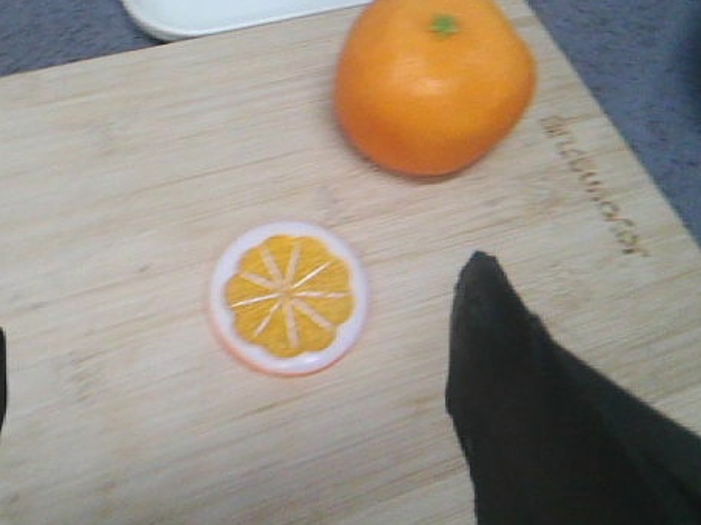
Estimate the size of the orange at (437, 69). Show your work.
Real size ≈ 7.2 cm
Edges: (350, 138), (506, 17)
Apparent size = √((506 - 350)² + (138 - 17)²) = 197 px
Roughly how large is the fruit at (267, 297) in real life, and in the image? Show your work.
Real size ≈ 5.5 cm
Edges: (211, 297), (365, 297)
Apparent size = 365 - 211 = 154 px
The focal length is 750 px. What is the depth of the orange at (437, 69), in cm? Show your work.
Distance from the camera = focal length × real size / apparent size = 750 × 7.2 / 197 = 27.4 cm
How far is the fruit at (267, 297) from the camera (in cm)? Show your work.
Distance from the camera = focal length × real size / apparent size = 750 × 5.5 / 154 = 26.8 cm
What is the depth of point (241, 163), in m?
0.305
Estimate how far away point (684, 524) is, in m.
0.067
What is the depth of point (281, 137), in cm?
31.4
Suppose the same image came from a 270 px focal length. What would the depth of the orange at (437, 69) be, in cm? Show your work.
Distance from the camera = focal length × real size / apparent size = 270 × 7.2 / 197 = 9.9 cm
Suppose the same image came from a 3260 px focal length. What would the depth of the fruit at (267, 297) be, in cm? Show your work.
Distance from the camera = focal length × real size / apparent size = 3260 × 5.5 / 154 = 116.4 cm
